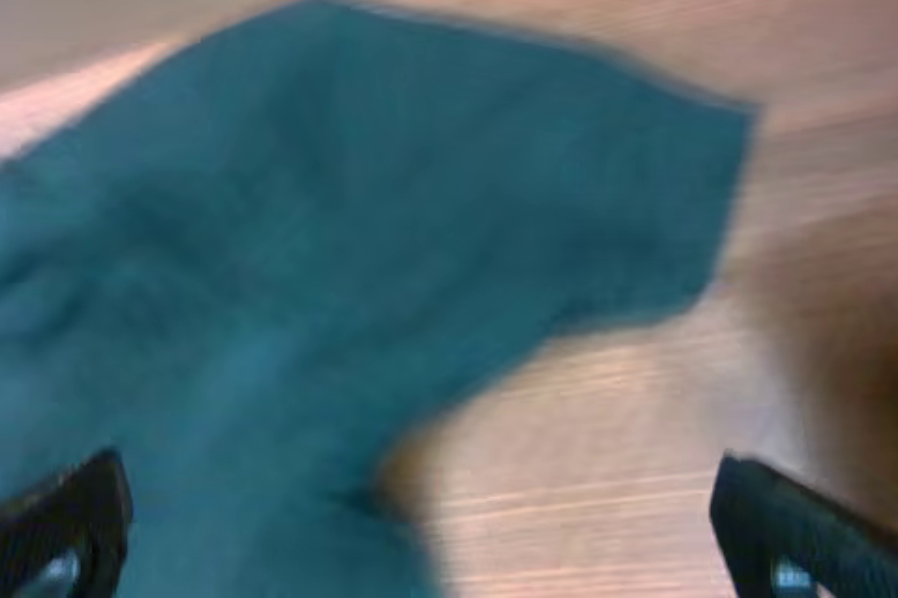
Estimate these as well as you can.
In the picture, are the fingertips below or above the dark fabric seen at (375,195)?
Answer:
below
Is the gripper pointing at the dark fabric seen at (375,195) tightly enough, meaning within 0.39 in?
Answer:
nope
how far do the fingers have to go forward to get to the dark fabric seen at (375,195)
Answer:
approx. 5.9 in
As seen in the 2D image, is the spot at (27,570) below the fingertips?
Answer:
yep
